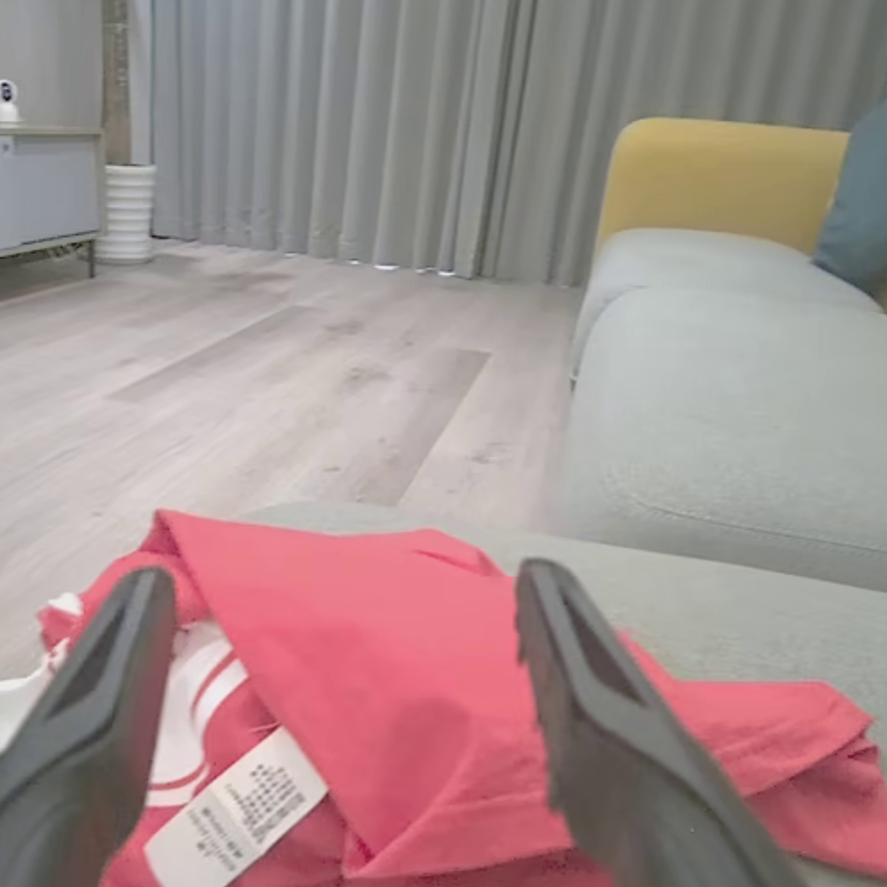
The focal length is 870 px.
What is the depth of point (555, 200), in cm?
364.9
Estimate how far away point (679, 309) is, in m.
1.345
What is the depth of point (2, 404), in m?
1.830
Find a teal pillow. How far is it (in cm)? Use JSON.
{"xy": [877, 238], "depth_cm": 173.3}
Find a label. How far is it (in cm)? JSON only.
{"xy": [257, 800], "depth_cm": 25.7}
